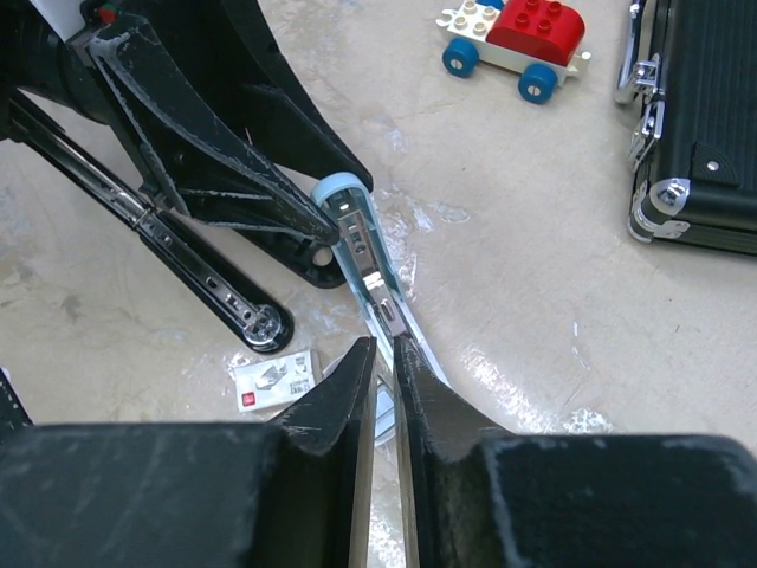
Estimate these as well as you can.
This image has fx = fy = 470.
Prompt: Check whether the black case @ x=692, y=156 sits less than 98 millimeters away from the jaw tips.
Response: no

